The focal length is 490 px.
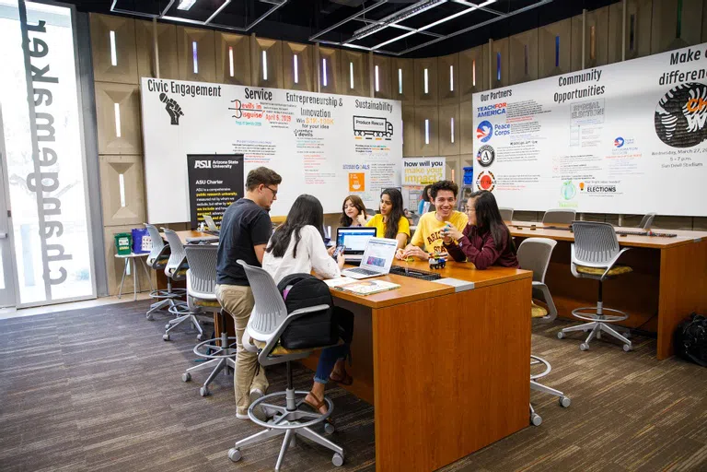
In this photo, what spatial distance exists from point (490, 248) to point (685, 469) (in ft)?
5.00

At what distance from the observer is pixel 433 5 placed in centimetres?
627

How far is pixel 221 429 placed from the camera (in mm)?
3115

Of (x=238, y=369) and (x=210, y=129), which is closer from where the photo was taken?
(x=238, y=369)

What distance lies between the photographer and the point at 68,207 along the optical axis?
671 cm

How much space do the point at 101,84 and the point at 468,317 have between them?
20.8ft

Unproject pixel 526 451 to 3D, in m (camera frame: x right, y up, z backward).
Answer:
(0.96, -1.20, -2.73)

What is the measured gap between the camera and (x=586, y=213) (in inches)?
290

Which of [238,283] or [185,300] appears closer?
[238,283]

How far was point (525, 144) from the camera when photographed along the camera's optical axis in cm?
806

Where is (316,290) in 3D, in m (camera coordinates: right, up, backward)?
(-0.19, -0.28, -2.50)

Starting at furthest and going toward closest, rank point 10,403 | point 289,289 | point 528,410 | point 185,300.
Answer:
1. point 185,300
2. point 10,403
3. point 528,410
4. point 289,289

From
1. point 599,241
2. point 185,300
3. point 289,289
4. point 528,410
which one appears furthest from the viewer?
point 185,300

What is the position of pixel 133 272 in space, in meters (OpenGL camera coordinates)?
(-3.22, -0.53, -7.16)

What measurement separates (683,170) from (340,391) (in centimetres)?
538

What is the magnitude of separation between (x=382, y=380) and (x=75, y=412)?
239 centimetres

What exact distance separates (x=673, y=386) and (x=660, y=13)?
17.7 feet

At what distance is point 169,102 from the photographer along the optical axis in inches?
277

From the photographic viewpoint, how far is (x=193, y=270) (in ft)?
12.5

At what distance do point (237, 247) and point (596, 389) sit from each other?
108 inches

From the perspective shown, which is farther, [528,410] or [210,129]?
[210,129]

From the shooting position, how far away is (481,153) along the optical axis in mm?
8781

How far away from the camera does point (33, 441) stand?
119 inches
